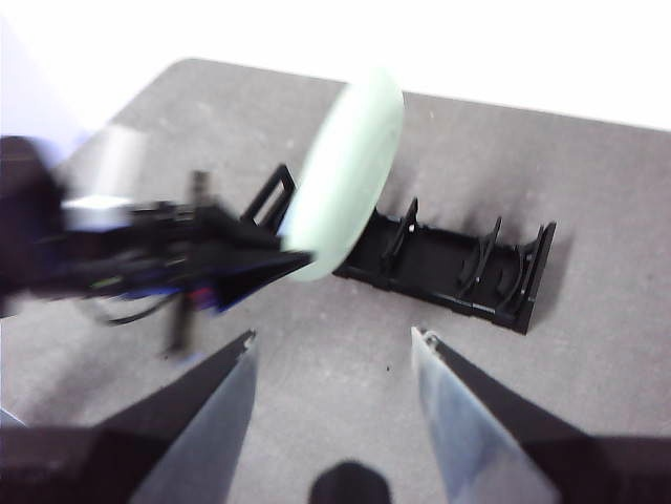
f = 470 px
Looking at this photo, what's the depth of pixel x=512, y=32?
(A) 29 inches (B) 54 inches
(A)
Is the green plate at pixel x=346, y=172 or is the rack at pixel x=462, y=273 the farther one from the camera?
(A) the green plate (B) the rack
(B)
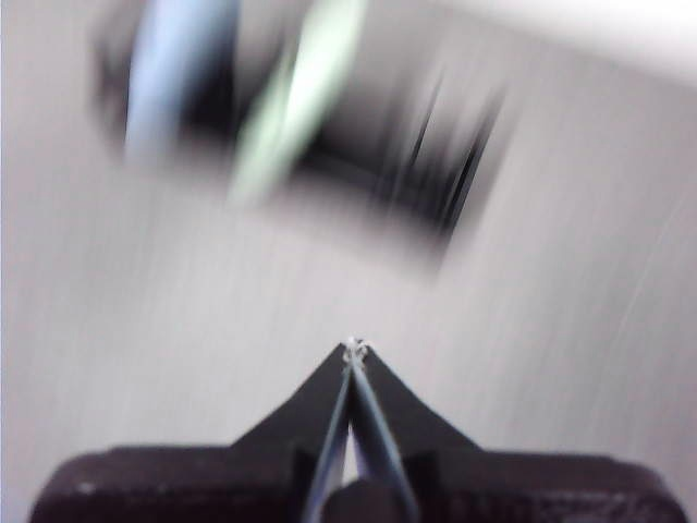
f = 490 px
Looking at this photo, what's the depth of pixel x=369, y=432?
(A) 2 inches (B) 4 inches
(B)
Is pixel x=344, y=502 or is the rack at pixel x=436, y=173 the farther one from the camera?
(A) pixel x=344, y=502 (B) the rack at pixel x=436, y=173
(B)
